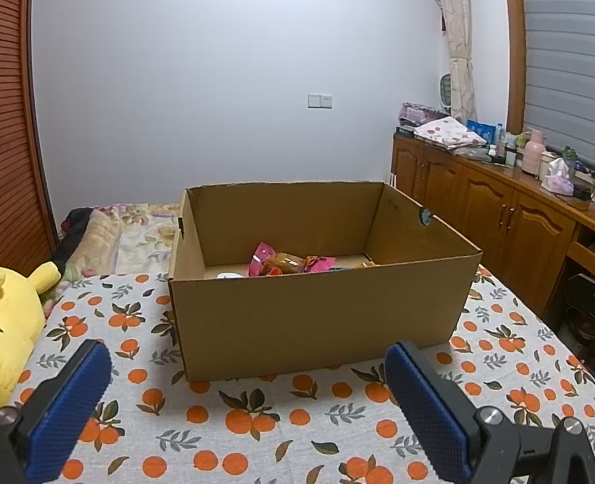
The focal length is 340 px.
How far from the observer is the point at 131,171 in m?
1.974

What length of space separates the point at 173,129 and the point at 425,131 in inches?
62.22

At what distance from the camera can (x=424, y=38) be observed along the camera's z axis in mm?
2074

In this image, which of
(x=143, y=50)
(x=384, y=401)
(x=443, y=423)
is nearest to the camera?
(x=443, y=423)

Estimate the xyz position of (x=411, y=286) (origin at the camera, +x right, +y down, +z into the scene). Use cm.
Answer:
(10.8, 4.1, 30.4)

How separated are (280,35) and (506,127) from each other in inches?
60.01

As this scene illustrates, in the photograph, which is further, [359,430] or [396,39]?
[396,39]

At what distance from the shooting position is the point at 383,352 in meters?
0.346

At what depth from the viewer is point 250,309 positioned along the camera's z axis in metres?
0.269

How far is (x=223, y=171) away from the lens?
7.073ft

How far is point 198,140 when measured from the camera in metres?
2.017

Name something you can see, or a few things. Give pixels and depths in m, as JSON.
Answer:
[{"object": "open-topped cardboard box", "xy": [323, 305], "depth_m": 0.286}, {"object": "snacks", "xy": [287, 264], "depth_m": 0.460}]

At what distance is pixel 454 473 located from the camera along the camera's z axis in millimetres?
60

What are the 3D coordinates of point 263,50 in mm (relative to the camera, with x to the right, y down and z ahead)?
(-178, -1195, 1874)

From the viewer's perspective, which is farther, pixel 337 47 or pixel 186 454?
pixel 337 47

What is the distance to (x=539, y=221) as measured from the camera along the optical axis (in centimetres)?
121.8

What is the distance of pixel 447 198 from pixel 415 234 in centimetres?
164.8

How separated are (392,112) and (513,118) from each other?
0.903 meters
